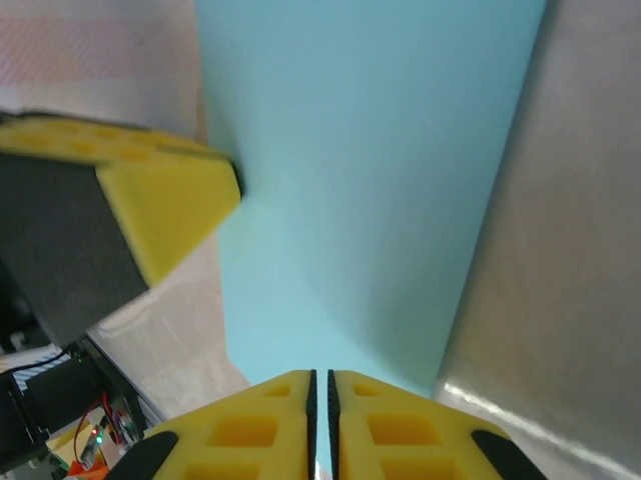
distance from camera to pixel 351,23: 81 mm
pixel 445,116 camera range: 74 mm
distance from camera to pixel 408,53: 74 mm
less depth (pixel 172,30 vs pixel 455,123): Pixel 455,123
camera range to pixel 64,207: 95 mm
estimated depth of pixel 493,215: 74 mm
